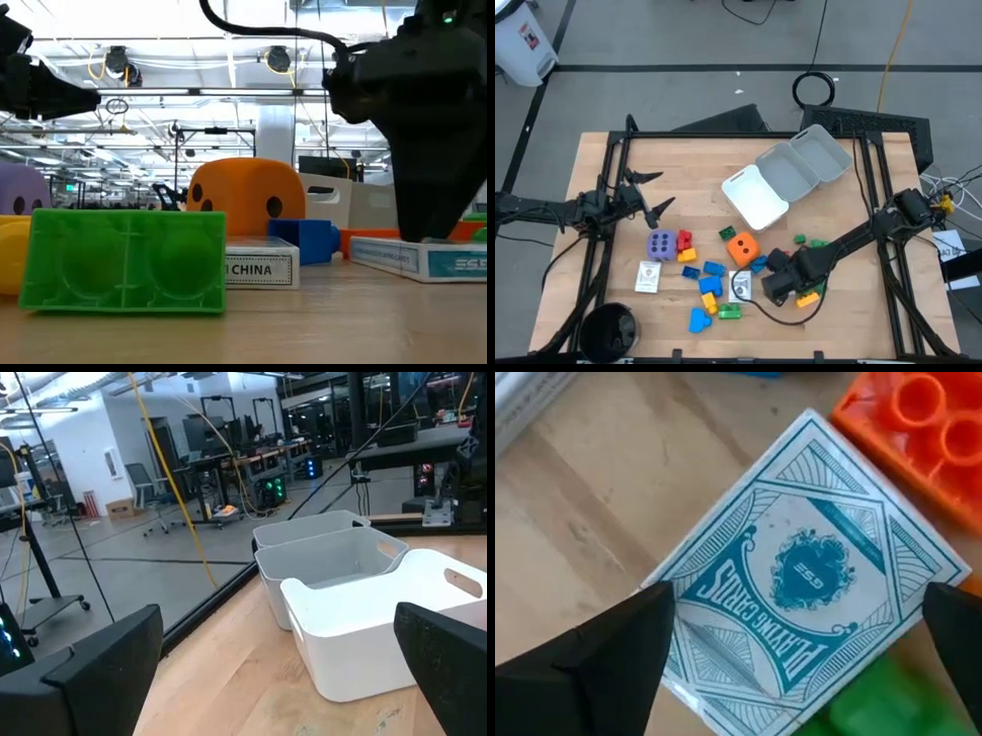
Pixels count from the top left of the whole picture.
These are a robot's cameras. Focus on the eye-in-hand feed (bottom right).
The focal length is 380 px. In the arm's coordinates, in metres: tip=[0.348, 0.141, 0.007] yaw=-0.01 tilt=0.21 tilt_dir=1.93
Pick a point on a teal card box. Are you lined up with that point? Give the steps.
Teal card box: pixel (808, 584)
Spot straight below the gripper: (805, 597)
Gap right in the picture: about 0.000 m
Gap up in the picture: about 0.005 m
Picture right, in the arm's axes = (cos(yaw), sin(yaw)) = (cos(-0.01), sin(-0.01)) = (1.000, -0.010)
Picture up, in the arm's axes = (-sin(yaw), cos(yaw)) = (0.010, 1.000)
Move = gap right * picture right + gap up * picture up = 0.000 * (1.000, -0.010) + 0.005 * (0.010, 1.000) = (0.000, 0.005) m
Target = tip + move = (0.348, 0.141) + (0.000, 0.005) = (0.348, 0.146) m
Length of the move = sqrt(0.000^2 + 0.005^2) = 0.005 m
Lined up (within 0.02 m)? 0.005 < 0.02, so yes
